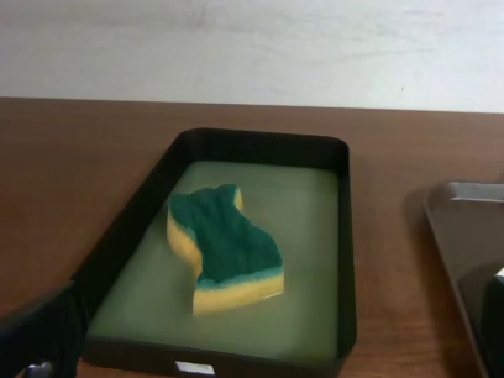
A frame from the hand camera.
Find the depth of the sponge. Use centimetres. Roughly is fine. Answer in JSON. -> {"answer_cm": 30}
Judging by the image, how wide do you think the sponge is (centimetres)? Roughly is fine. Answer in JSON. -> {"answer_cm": 7}
